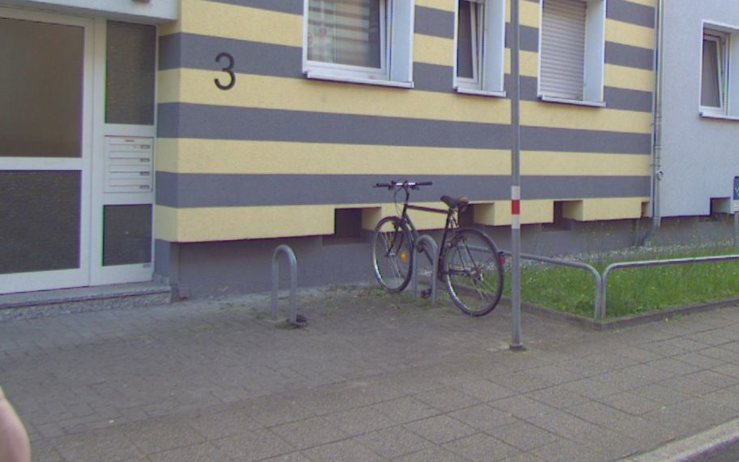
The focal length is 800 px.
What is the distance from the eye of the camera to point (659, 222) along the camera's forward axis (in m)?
10.6

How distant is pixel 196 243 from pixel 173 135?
901 millimetres

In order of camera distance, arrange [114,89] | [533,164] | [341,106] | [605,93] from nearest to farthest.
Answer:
[114,89] → [341,106] → [533,164] → [605,93]

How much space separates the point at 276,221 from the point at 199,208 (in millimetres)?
742

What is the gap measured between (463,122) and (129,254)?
365 centimetres

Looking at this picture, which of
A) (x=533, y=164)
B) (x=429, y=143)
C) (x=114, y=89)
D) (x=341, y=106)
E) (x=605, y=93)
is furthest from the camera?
(x=605, y=93)

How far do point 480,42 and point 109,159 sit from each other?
4.26 metres

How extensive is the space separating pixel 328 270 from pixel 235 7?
8.30 ft

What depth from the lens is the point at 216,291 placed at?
7108 mm

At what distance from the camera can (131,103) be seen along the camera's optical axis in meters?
6.82

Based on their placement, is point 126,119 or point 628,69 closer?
point 126,119

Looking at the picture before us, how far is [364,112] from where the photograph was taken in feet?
25.1

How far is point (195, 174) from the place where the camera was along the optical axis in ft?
22.0

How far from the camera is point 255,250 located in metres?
7.31

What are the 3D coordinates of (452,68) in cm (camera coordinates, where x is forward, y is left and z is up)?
(829, -87, 164)

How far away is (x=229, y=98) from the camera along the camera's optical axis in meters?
6.86

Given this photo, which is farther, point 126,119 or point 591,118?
point 591,118

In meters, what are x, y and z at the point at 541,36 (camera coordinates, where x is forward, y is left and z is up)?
(9.41, -2.08, 2.26)

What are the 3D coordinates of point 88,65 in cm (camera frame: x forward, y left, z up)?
(657, 227, 129)

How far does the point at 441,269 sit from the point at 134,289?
2548 millimetres

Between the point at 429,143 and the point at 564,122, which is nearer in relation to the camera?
the point at 429,143

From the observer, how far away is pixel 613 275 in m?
7.82

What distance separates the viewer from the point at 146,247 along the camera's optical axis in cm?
700
